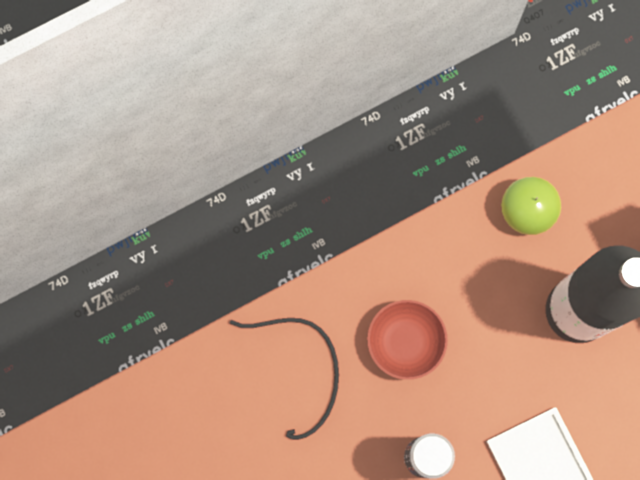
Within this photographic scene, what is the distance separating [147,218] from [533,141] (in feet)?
2.601

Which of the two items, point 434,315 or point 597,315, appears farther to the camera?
point 434,315

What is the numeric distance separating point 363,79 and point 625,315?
3.308 feet

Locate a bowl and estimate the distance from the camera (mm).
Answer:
(407, 339), 1593 mm

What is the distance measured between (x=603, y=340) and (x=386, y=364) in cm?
29.0

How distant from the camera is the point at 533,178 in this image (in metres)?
1.579

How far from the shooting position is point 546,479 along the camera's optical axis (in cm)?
155.8

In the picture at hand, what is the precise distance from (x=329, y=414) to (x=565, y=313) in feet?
1.090

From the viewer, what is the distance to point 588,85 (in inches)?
97.48

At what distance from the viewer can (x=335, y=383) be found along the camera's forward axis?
5.186 feet

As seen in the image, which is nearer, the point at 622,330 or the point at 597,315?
the point at 597,315

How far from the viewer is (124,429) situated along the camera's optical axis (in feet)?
5.178

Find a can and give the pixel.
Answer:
(429, 456)

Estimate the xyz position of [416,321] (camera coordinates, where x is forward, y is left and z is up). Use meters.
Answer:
(1.596, -0.127, -0.108)

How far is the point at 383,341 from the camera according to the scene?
1.591 m

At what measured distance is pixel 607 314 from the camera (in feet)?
4.464

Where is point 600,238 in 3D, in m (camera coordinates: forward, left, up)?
(1.621, -0.376, 0.002)

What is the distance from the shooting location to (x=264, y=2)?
5.475 feet

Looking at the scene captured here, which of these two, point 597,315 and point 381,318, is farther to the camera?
point 381,318
